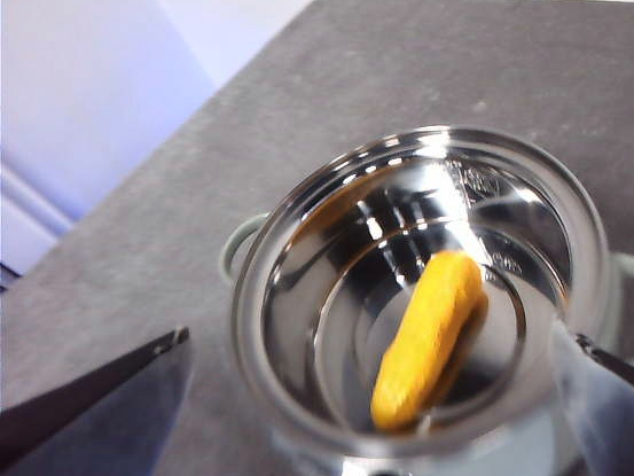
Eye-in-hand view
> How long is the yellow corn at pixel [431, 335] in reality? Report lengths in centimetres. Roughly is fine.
13
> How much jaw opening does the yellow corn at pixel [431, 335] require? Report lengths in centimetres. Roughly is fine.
4
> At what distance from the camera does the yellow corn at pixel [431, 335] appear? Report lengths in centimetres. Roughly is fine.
35
